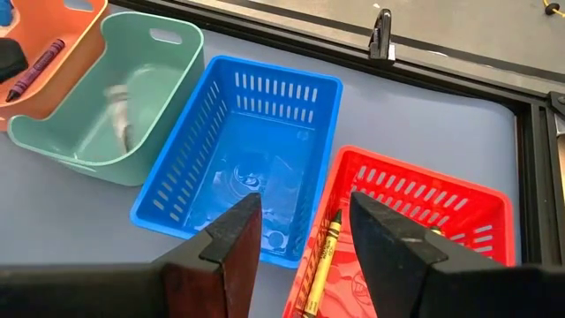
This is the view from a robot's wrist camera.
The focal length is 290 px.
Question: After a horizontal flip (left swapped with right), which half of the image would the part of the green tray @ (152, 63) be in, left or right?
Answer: Right.

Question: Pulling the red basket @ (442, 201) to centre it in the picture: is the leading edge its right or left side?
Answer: Left.

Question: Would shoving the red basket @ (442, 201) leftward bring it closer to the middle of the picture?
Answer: Yes.

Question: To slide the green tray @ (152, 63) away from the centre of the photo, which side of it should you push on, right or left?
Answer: Right.

